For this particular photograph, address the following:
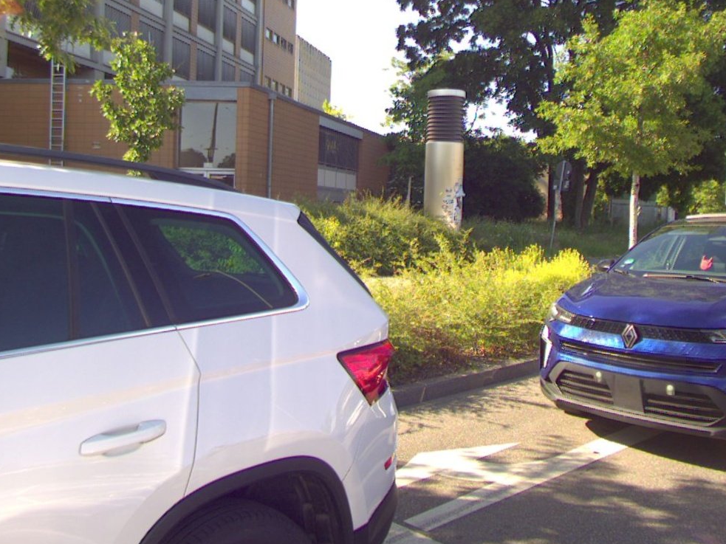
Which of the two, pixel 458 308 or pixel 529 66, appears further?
pixel 529 66

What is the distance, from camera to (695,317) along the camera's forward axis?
4.80 meters

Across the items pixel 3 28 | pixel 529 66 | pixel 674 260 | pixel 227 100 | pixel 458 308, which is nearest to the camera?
pixel 3 28

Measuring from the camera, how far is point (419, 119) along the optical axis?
22.8 meters

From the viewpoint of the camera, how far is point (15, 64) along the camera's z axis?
31.5 meters

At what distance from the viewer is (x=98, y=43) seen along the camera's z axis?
4.50m

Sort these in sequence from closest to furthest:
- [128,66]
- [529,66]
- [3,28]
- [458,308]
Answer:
[3,28]
[458,308]
[128,66]
[529,66]

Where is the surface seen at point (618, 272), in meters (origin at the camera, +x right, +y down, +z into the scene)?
(1.96, -0.01, 5.92)

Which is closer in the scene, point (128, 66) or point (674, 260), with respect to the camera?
point (674, 260)

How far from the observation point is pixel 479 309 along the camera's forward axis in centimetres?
783

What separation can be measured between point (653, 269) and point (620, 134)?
6.02 meters

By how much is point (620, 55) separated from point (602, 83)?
625 millimetres

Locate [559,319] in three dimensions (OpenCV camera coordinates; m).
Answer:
(1.42, 0.33, 5.58)

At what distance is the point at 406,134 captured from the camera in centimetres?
2213

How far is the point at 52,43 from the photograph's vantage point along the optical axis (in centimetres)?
432

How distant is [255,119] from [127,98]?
6.63 meters

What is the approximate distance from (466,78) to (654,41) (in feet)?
90.8

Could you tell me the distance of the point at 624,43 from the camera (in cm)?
1166

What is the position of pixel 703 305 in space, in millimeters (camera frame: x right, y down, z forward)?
(2117, 193, 4869)

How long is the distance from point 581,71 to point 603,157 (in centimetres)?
140

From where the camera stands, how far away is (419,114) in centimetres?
2207

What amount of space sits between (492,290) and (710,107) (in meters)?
24.5

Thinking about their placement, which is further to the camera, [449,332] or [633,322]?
[449,332]
